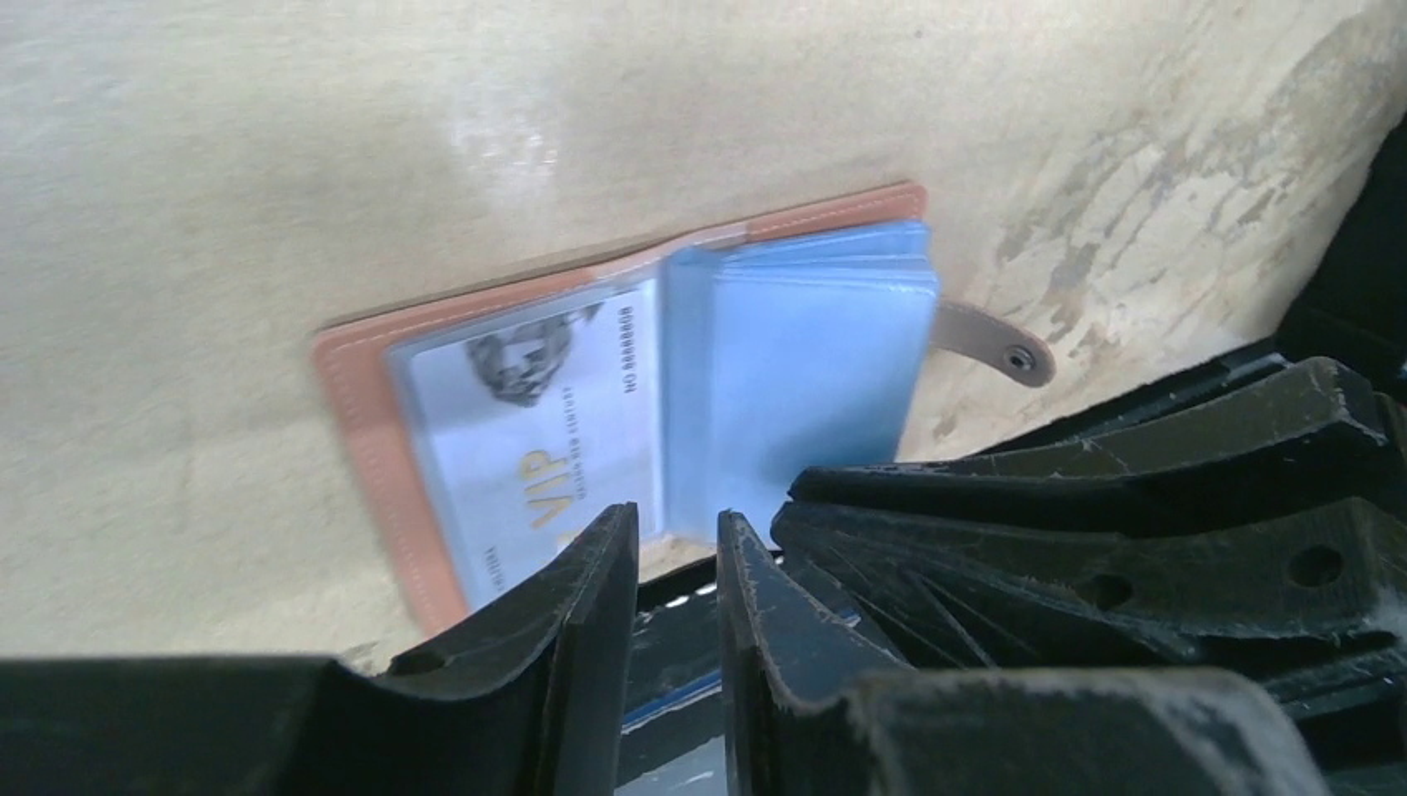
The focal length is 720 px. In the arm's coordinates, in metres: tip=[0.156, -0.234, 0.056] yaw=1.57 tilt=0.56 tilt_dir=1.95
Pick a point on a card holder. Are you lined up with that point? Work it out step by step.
Card holder: pixel (520, 390)
Going straight down, the gripper lands at: (593, 410)
Gap right in the picture ≈ -0.017 m
Gap up in the picture ≈ 0.013 m
Picture right, in the arm's axes = (cos(yaw), sin(yaw)) = (cos(1.57), sin(1.57)) = (0.001, 1.000)
Picture up, in the arm's axes = (-sin(yaw), cos(yaw)) = (-1.000, 0.001)
Move = gap right × picture right + gap up × picture up = -0.017 × (0.001, 1.000) + 0.013 × (-1.000, 0.001) = (-0.013, -0.017) m
New position = tip + move = (0.156, -0.234) + (-0.013, -0.017) = (0.143, -0.251) m
Distance to move = √((-0.013)² + (-0.017)²) = 0.021 m
Lined up (within 0.02 m)? 0.021 ≥ 0.02, so no
